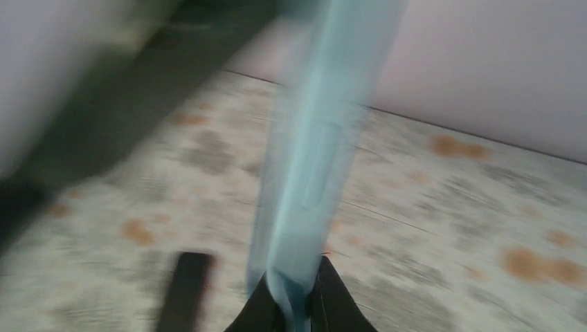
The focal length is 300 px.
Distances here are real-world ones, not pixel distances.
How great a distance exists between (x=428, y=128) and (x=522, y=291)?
24.4 cm

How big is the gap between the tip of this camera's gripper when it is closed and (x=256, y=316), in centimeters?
3.8

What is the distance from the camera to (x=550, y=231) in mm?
349

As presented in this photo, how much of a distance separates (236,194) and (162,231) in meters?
0.137

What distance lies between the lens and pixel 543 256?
0.337m

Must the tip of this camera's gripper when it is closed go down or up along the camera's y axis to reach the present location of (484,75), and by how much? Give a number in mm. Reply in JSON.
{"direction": "up", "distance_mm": 147}

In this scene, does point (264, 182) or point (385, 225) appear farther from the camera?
point (264, 182)

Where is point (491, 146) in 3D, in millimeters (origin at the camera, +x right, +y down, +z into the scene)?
(281, -31, 420)

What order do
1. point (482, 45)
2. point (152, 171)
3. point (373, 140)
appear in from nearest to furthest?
point (482, 45)
point (373, 140)
point (152, 171)

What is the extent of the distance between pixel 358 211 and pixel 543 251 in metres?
0.217

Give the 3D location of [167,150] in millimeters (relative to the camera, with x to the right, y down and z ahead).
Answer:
(-249, -36, 582)

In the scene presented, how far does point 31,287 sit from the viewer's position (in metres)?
0.495

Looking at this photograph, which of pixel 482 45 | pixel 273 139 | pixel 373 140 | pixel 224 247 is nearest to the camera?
pixel 482 45

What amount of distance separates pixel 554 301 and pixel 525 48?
0.886ft

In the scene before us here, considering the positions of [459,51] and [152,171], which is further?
[152,171]

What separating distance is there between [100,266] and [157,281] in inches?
4.72

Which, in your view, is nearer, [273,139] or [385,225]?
[385,225]

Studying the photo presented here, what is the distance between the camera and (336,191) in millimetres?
446

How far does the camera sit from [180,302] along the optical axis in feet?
1.348

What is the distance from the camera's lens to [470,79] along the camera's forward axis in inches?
14.67

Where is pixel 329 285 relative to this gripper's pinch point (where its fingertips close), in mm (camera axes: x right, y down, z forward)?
(6, -6, -24)

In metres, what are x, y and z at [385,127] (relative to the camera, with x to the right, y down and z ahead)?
(0.148, -0.067, 0.482)

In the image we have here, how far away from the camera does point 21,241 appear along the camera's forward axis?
555 millimetres

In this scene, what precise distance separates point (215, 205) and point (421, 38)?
0.382m

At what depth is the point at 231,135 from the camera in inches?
22.01

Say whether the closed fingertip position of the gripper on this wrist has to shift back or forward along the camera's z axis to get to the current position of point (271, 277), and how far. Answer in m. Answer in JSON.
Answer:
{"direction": "back", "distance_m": 0.019}

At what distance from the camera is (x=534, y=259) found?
33.8 centimetres
